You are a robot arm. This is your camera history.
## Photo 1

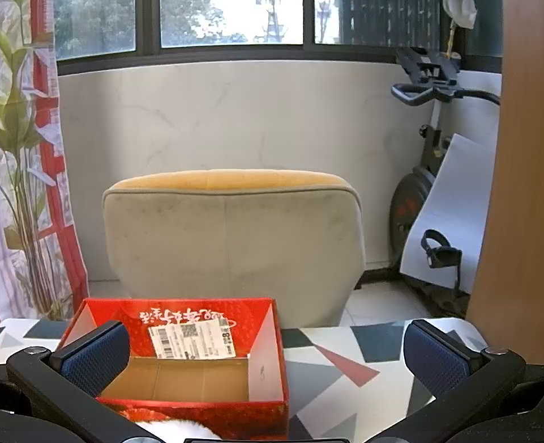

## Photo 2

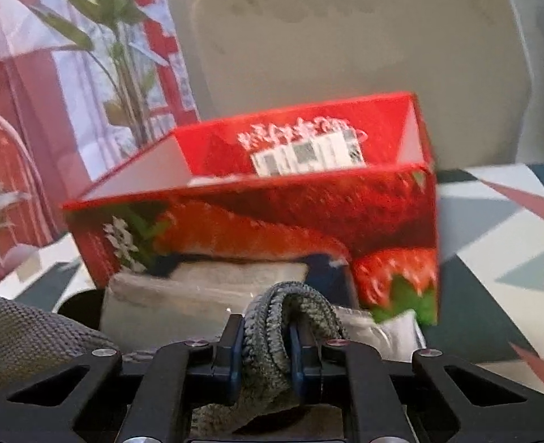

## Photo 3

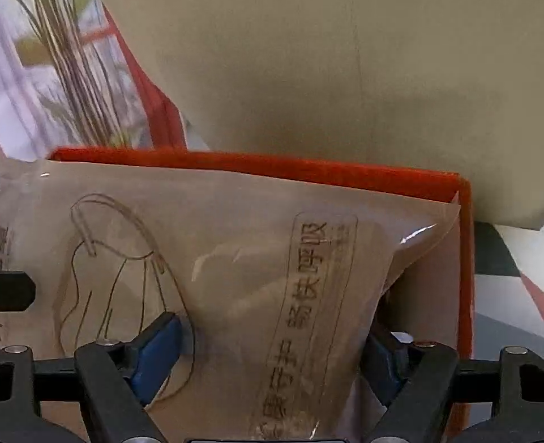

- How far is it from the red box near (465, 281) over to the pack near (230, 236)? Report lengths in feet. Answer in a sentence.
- The pack near (230, 236) lies at a distance from the red box near (465, 281) of about 0.4 feet.
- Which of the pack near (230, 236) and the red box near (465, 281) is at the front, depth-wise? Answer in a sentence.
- In the depth comparison of the pack near (230, 236) and the red box near (465, 281), the closer one is the pack.
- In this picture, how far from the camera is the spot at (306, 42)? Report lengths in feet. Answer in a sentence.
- The estimated depth of the spot at (306, 42) from the camera is 0.8 feet.
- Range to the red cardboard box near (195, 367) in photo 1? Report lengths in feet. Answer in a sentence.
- Seen from the camera, the red cardboard box near (195, 367) in photo 1 lies at a depth of 2.2 feet.
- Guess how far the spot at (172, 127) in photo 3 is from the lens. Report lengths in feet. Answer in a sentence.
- From the lens, the spot at (172, 127) in photo 3 is about 2.9 feet away.
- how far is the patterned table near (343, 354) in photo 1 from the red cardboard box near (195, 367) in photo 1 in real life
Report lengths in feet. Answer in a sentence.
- The actual distance between the red cardboard box near (195, 367) in photo 1 and the patterned table near (343, 354) in photo 1 is close to 0.8 feet.
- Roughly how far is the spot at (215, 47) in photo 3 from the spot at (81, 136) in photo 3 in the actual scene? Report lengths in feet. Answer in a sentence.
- From the spot at (215, 47) in photo 3 to the spot at (81, 136) in photo 3 it is 1.6 feet.
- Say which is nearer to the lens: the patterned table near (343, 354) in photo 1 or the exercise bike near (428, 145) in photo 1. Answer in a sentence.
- Comparing the patterned table near (343, 354) in photo 1 and the exercise bike near (428, 145) in photo 1, the smaller distance from the camera belongs to the patterned table.
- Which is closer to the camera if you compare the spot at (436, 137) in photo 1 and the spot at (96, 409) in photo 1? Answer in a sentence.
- Between the spot at (436, 137) in photo 1 and the spot at (96, 409) in photo 1, the lens is nearest to the spot at (96, 409) in photo 1.
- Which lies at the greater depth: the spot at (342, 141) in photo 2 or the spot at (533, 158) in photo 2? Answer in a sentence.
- Between the spot at (342, 141) in photo 2 and the spot at (533, 158) in photo 2, the object deeper in the scene is the spot at (533, 158) in photo 2.
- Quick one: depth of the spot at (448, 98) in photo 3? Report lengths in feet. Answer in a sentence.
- By my estimate, the spot at (448, 98) in photo 3 is 0.8 feet from the camera.
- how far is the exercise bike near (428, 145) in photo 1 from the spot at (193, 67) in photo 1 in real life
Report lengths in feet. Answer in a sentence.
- The direct distance between the spot at (193, 67) in photo 1 and the exercise bike near (428, 145) in photo 1 works out to 3.4 feet.
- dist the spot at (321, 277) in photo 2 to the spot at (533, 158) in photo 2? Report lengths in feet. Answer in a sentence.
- Measured in 3D, the distance from the spot at (321, 277) in photo 2 to the spot at (533, 158) in photo 2 is 5.8 feet.
